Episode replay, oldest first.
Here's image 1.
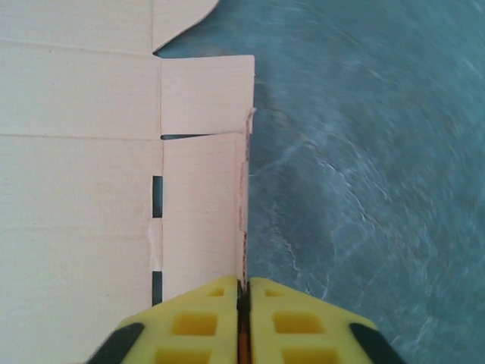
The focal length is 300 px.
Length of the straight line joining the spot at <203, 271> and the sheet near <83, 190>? 0.068 m
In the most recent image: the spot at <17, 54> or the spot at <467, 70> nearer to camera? The spot at <17, 54>
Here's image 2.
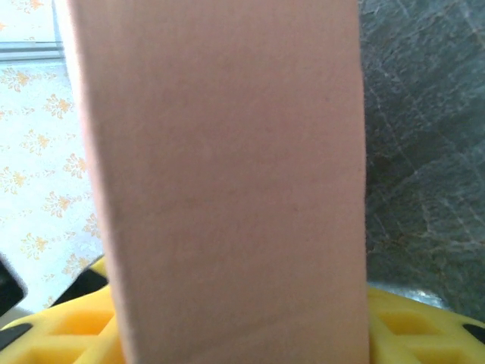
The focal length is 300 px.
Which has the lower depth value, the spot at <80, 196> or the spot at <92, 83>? The spot at <92, 83>
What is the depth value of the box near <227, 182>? 0.047 m
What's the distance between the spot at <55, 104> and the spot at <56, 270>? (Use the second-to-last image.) 0.076 m
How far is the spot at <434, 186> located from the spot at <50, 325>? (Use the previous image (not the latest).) 0.225 m
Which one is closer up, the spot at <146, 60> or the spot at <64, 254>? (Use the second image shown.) The spot at <146, 60>
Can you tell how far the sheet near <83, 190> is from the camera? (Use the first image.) 0.136 m
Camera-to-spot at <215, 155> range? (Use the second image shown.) 0.046 m
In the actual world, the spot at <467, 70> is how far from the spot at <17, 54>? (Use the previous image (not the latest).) 0.253 m
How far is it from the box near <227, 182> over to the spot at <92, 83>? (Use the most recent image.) 0.024 m
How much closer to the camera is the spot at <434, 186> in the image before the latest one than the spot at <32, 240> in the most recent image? 0.418 m
